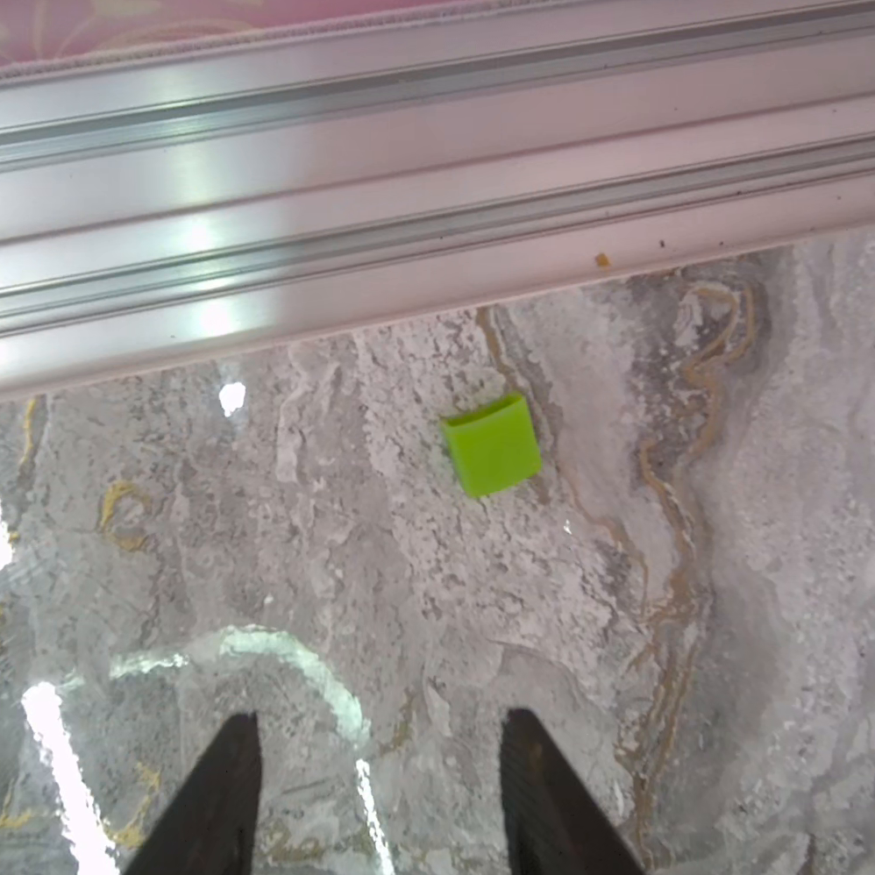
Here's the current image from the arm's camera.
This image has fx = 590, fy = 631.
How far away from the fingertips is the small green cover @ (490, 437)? 60mm.
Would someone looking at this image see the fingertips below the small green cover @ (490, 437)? Yes.
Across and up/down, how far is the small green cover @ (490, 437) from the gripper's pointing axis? Right: 24mm; up: 24mm.
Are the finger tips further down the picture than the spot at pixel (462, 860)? No.
